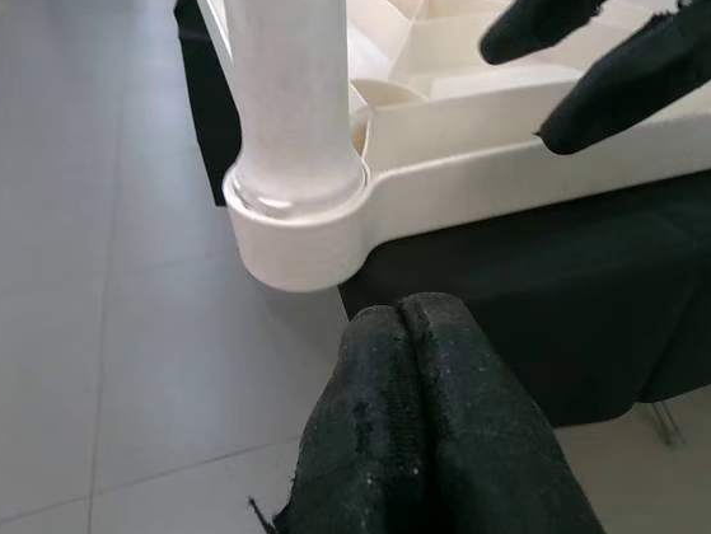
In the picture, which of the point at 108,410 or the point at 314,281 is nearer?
the point at 314,281

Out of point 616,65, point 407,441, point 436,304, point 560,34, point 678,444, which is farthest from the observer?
point 678,444

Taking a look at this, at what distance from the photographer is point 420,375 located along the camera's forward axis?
7.1 cm

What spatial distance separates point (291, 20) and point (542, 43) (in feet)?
0.371

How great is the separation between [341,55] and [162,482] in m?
0.823

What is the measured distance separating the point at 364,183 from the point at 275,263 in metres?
0.055

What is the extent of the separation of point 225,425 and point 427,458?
35.29 inches

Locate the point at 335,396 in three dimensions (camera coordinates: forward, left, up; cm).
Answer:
(7.0, 0.3, -1.8)

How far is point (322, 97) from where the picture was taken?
0.197 meters

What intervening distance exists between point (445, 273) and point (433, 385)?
0.171m

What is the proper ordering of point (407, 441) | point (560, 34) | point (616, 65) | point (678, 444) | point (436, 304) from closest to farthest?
point (407, 441) < point (436, 304) < point (616, 65) < point (560, 34) < point (678, 444)

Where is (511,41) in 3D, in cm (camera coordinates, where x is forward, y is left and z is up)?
(21.9, -6.8, 9.8)

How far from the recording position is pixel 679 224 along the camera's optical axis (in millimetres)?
251

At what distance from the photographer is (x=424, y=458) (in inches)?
2.37

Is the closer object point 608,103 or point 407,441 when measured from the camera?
point 407,441

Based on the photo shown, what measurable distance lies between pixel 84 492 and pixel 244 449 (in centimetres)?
25.1

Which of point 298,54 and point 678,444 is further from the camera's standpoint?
point 678,444

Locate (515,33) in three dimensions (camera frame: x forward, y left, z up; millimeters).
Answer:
(217, -69, 100)

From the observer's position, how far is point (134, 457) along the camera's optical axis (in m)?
0.856

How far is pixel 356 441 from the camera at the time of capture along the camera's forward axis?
6.0 cm

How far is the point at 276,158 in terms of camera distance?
21.2 centimetres

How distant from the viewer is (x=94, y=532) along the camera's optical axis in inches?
30.74

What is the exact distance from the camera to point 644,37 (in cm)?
15.1
